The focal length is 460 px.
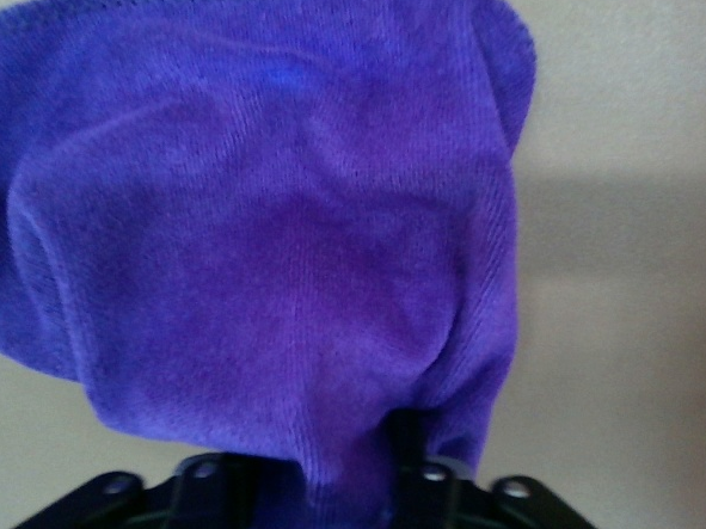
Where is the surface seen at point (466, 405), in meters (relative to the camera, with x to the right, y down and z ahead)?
(0.032, 0.040, 0.129)

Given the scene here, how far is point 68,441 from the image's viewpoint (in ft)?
0.565

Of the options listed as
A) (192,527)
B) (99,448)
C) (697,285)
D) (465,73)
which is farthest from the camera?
(99,448)

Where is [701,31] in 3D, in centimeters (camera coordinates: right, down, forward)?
(9.6, -6.4, 12.4)

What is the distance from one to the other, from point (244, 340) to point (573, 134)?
0.110m

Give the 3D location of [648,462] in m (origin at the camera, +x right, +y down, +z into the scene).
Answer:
(0.106, 0.071, 0.162)

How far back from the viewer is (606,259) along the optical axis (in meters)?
0.143

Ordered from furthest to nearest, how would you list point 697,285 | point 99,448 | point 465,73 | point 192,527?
1. point 99,448
2. point 697,285
3. point 465,73
4. point 192,527

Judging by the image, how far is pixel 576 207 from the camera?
0.139m

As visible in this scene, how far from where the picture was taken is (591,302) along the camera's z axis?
0.147 m

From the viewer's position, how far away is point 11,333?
143mm

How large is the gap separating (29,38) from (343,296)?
10.7 centimetres

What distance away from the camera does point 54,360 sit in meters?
0.146

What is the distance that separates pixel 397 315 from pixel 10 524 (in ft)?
0.604

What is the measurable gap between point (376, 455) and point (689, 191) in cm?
12.1

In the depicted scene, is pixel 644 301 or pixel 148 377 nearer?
pixel 148 377

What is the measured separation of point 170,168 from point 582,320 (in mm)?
133

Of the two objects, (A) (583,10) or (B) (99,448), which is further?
(B) (99,448)

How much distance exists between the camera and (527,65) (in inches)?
4.86

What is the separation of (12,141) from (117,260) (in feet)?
0.152

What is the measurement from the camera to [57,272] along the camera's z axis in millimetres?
122

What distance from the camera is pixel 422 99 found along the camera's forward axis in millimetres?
119

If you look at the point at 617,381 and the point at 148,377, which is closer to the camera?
the point at 148,377
